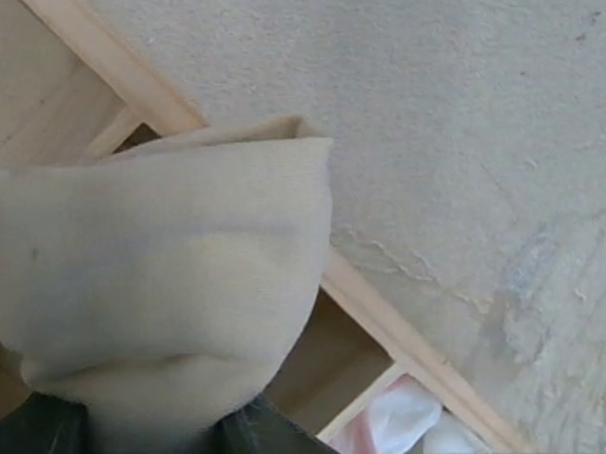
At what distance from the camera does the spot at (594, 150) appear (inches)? Maybe 9.0 in.
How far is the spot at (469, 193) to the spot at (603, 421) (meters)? My estimate is 0.108 m.
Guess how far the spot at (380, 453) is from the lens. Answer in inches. 7.4 in or so.
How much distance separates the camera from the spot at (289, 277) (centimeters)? Around 11.2 cm.
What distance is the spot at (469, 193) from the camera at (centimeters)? Its depth is about 21.7 cm.
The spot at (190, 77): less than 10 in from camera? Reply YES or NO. YES
